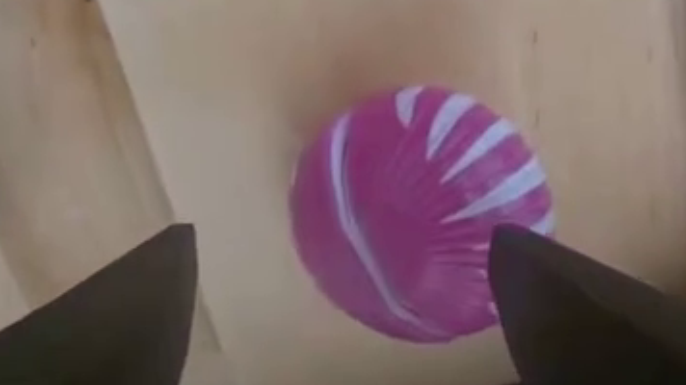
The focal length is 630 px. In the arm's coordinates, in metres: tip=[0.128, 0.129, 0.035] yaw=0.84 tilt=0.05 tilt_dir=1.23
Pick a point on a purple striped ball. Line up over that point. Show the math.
Purple striped ball: at (421, 172)
Where the gripper would land: (343, 201)
Offset right in the picture ~ 0.015 m
Offset up in the picture ~ 0.006 m
Picture right, in the arm's axes = (cos(yaw), sin(yaw)) = (cos(0.84), sin(0.84)) = (0.667, 0.745)
Picture up, in the arm's axes = (-sin(yaw), cos(yaw)) = (-0.745, 0.667)
Move = offset right * picture right + offset up * picture up = 0.015 * (0.667, 0.745) + 0.006 * (-0.745, 0.667) = (0.006, 0.015) m
Goal = tip + move = (0.128, 0.129) + (0.006, 0.015) = (0.134, 0.144) m
Distance to move = sqrt(0.006**2 + 0.015**2) = 0.016 m
Lined up to begin with (within 0.02 m)? 0.016 < 0.02, so yes
